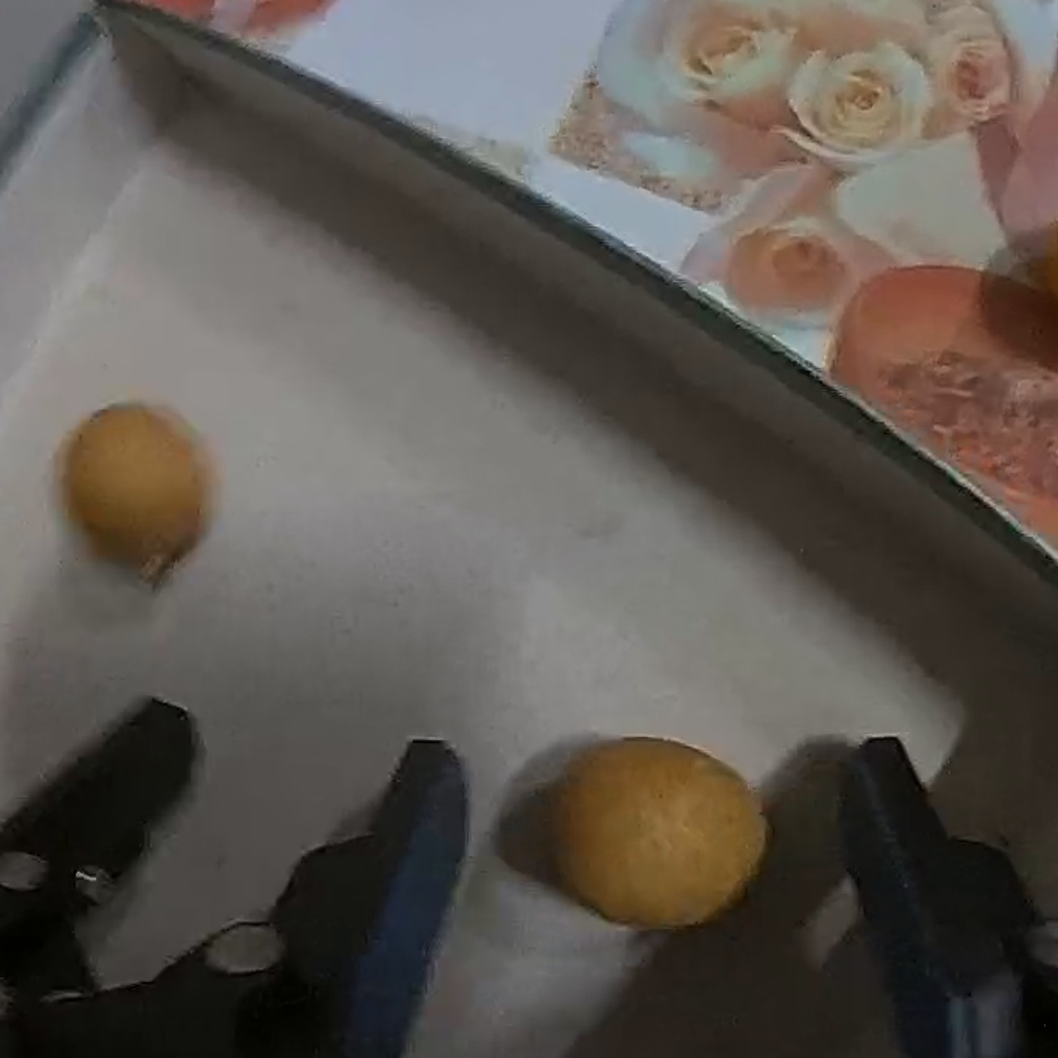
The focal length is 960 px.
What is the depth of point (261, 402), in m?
0.15
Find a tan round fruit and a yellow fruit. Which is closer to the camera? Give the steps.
Tan round fruit: at (134, 470), depth ≈ 13.6 cm
Yellow fruit: at (660, 835), depth ≈ 11.2 cm
Compare the depths: 11.2 < 13.6
Closer: yellow fruit
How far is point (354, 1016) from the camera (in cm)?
7.2
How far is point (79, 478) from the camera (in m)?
0.14
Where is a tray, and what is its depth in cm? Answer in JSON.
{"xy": [531, 506], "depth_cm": 14.2}
